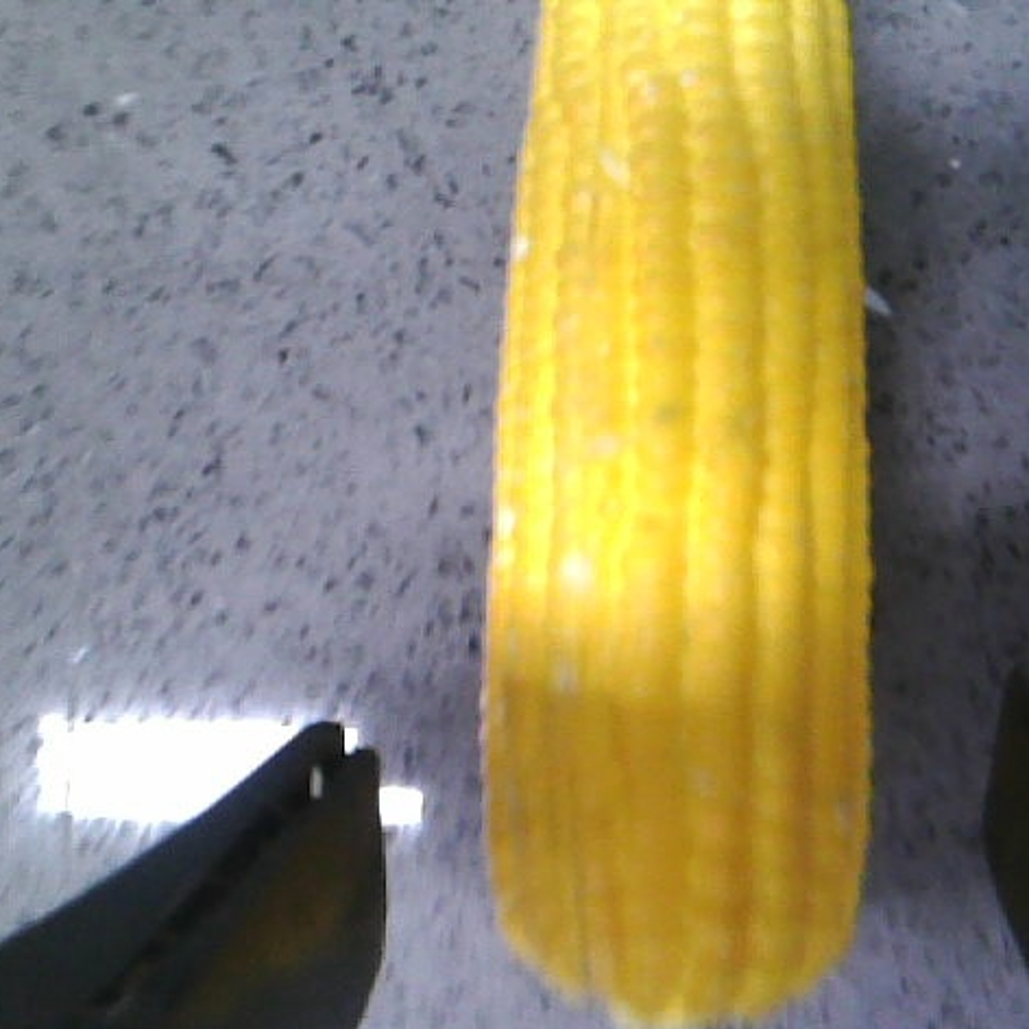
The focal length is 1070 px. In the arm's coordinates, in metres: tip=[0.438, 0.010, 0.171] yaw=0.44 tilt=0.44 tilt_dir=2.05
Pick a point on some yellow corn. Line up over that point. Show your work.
Yellow corn: at (676, 709)
Where the gripper would land: (686, 778)
Offset right in the picture ≈ -0.001 m
Offset up in the picture ≈ 0.008 m
Picture right, in the arm's axes = (cos(yaw), sin(yaw)) = (cos(0.44), sin(0.44)) = (0.905, 0.426)
Picture up, in the arm's axes = (-sin(yaw), cos(yaw)) = (-0.426, 0.905)
Move = offset right × picture right + offset up × picture up = -0.001 × (0.905, 0.426) + 0.008 × (-0.426, 0.905) = (-0.004, 0.007) m
Target = tip + move = (0.438, 0.010) + (-0.004, 0.007) = (0.434, 0.017) m
Length of the move = √((-0.004)² + 0.007²) = 0.008 m
Lined up before the move (within 0.02 m)? 0.008 < 0.02, so yes
